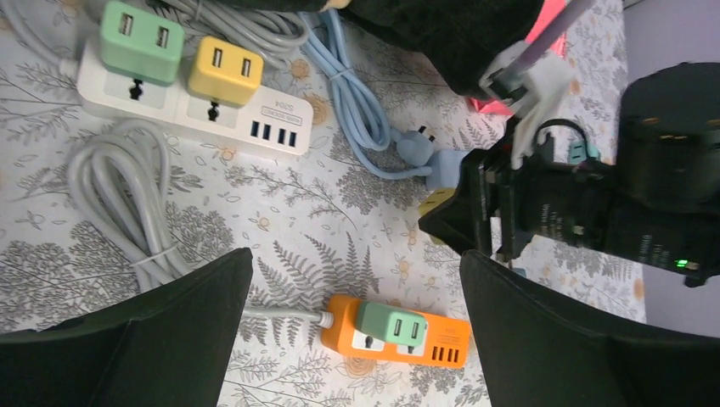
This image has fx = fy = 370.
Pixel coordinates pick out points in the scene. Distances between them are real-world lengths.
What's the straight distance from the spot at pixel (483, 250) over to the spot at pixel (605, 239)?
It's about 85 millimetres.

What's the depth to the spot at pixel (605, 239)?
Estimated at 231 millimetres.

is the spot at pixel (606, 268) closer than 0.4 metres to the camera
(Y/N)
N

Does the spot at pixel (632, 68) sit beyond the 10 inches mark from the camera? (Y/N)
Y

